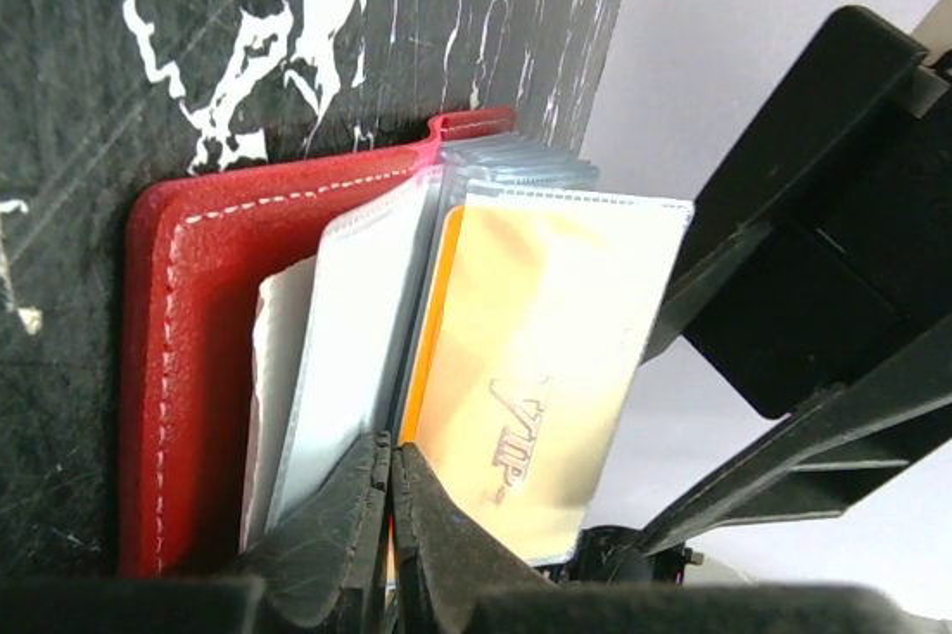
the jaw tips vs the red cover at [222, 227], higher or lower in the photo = lower
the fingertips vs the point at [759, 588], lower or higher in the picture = higher
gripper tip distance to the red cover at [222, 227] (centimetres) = 8
